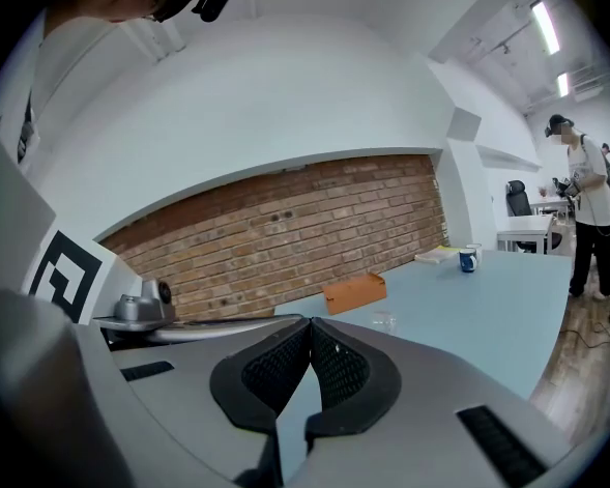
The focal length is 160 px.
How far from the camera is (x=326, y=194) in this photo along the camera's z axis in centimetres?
80.0

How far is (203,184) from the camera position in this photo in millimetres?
629

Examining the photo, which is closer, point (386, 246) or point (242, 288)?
point (242, 288)

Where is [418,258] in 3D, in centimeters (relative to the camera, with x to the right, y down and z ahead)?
(68.9, 8.9, 81.8)

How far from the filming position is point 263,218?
77.2 cm

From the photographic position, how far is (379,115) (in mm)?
665

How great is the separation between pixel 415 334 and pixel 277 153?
0.825 m

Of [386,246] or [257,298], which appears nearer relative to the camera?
[257,298]

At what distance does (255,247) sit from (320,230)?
34.5 centimetres

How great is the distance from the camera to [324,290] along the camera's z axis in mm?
637

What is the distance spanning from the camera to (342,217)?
0.811m

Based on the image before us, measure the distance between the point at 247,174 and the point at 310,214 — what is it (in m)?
0.368

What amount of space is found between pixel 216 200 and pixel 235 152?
27.1 centimetres

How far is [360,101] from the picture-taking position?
2.131ft

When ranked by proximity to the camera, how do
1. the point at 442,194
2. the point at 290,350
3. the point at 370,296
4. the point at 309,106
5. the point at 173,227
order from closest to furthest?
the point at 290,350
the point at 370,296
the point at 309,106
the point at 173,227
the point at 442,194

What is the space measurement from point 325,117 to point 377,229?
0.653m

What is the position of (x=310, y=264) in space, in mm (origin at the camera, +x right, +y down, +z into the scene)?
(27, 107, 802)

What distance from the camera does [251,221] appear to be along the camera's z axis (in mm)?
767

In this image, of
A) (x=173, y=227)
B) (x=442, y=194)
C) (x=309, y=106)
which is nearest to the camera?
(x=309, y=106)

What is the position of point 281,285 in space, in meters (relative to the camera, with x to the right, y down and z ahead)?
(-0.124, 0.215, 0.791)

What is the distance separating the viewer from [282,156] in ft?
2.074

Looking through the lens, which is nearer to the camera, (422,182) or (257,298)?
(257,298)

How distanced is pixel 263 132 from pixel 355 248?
740 millimetres
